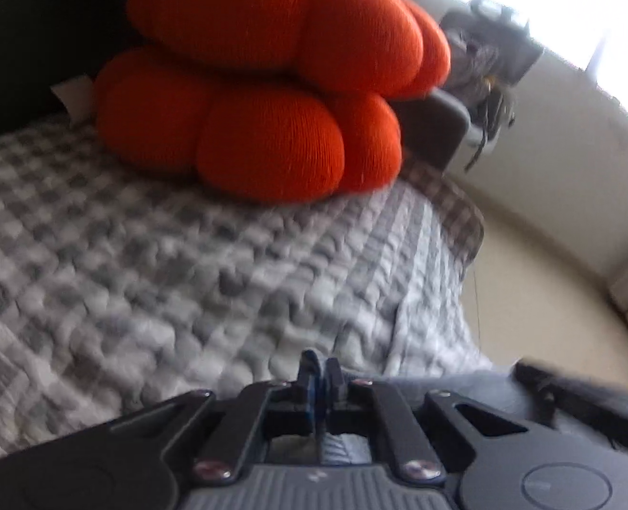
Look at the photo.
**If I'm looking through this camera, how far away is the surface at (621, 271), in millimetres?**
1721 millimetres

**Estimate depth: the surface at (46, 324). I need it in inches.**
6 inches

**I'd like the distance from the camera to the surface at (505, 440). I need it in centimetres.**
6 centimetres

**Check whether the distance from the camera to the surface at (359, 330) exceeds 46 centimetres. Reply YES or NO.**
NO

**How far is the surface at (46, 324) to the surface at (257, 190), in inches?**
7 inches

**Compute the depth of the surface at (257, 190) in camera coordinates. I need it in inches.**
11 inches

